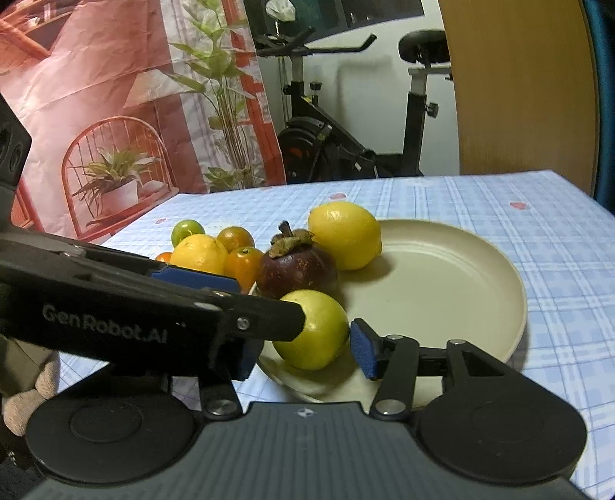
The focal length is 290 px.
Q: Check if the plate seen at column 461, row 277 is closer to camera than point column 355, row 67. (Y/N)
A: Y
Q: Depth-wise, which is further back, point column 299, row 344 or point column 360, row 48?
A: point column 360, row 48
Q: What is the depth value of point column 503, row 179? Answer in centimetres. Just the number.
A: 39.5
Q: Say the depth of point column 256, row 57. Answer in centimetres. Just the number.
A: 104.5
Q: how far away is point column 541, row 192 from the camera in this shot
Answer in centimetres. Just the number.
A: 32.5
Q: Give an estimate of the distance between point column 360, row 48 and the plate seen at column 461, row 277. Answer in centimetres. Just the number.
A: 126.3
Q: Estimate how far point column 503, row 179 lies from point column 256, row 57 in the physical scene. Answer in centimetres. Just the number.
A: 113.6
